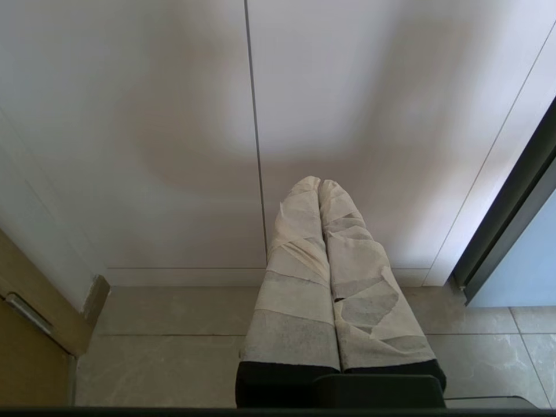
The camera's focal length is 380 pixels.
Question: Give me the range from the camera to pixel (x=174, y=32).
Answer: 588 millimetres

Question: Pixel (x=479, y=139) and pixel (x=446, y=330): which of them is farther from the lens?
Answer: Pixel (x=446, y=330)

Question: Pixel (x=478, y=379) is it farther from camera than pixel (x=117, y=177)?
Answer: Yes

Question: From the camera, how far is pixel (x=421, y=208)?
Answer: 907 millimetres

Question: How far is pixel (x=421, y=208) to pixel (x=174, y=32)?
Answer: 643 millimetres

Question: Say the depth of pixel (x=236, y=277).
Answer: 1128 millimetres

